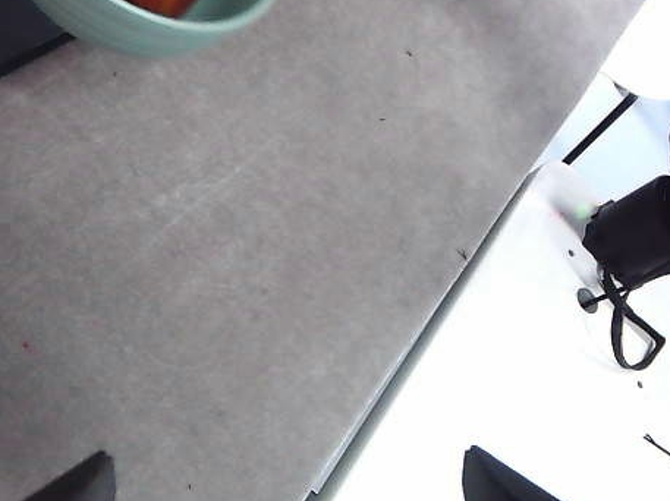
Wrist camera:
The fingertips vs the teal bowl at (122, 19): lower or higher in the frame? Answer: lower
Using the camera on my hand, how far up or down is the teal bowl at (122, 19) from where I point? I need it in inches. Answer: up by 3.4 in
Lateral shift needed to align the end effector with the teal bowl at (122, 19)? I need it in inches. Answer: left by 2.8 in
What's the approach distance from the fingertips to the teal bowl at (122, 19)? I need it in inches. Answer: 7.6 in
